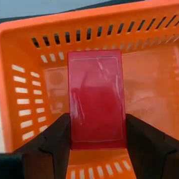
Planning a pinch grasp on the flat red block near x=96, y=99: how wide is it?
[A] 17 mm
[B] 61 mm
[C] 32 mm
C

What is the length of the flat red block near x=96, y=99 at its widest or tallest, whichever is longer?
[A] 57 mm
[B] 98 mm
A

camera to the flat red block near x=96, y=99 distance pls
[A] 94 mm
[B] 32 mm
[C] 55 mm
[D] 161 mm
A

